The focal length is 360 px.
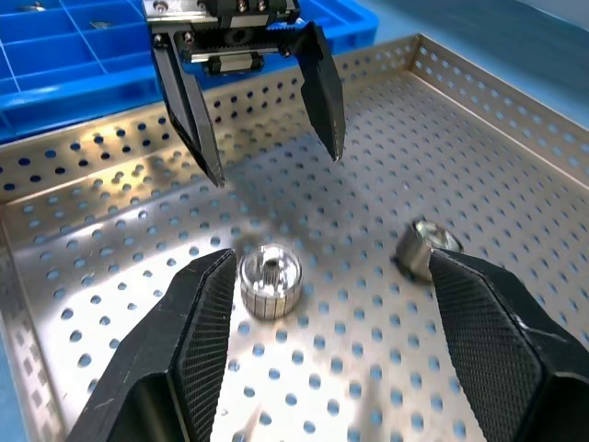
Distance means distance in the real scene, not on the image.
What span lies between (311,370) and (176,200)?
14.3cm

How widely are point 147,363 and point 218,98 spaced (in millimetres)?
248

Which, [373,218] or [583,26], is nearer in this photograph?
[373,218]

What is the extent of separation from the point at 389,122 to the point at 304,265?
7.23 inches

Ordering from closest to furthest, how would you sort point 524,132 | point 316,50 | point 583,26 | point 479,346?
point 479,346, point 316,50, point 524,132, point 583,26

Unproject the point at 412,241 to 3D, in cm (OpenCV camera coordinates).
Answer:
(7.5, 1.2, 21.8)

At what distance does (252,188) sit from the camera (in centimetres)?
26.4

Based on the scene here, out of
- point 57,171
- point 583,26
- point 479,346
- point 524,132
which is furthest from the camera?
point 583,26

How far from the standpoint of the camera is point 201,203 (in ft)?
0.822

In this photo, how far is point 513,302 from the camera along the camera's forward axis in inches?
2.78

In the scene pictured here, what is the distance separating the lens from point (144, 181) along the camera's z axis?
0.256 metres

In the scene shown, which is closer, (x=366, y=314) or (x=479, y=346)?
(x=479, y=346)

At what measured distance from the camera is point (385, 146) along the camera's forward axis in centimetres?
31.4

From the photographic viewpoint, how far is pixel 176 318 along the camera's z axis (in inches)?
2.72

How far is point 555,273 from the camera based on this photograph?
0.248 m

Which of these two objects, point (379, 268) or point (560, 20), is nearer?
point (379, 268)

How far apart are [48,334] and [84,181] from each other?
0.364 feet

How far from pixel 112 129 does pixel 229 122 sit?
0.092 m

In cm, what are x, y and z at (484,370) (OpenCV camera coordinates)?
(4.1, 3.1, 7.4)

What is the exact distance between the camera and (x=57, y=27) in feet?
1.077

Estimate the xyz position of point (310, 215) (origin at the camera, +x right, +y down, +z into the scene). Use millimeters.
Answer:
(15, -5, 255)

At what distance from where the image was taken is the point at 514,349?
0.214ft
